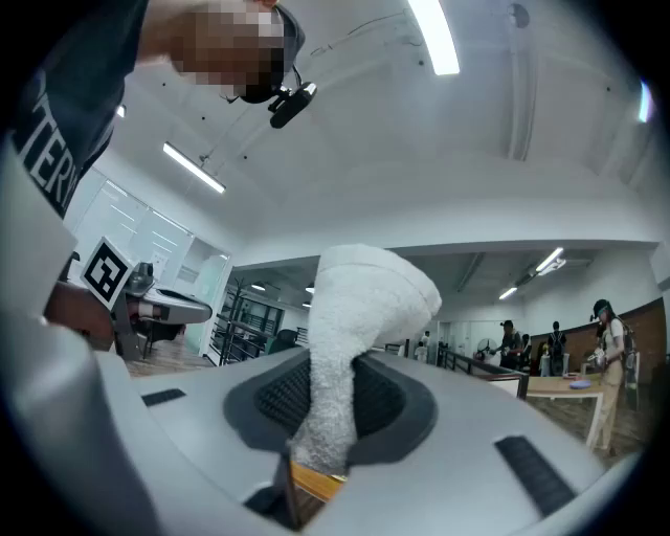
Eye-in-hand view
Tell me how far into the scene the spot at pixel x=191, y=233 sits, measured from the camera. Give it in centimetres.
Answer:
Close to 239.0 cm.
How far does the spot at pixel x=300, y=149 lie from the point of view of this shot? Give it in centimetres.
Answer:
I'd say 225.5 cm.
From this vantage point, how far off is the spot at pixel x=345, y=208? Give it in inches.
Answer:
87.8 in from the camera.
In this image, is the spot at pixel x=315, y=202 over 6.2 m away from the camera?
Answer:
No
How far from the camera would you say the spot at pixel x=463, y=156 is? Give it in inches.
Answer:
Roughly 63.2 in from the viewpoint.
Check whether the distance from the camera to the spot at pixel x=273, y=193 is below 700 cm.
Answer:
Yes
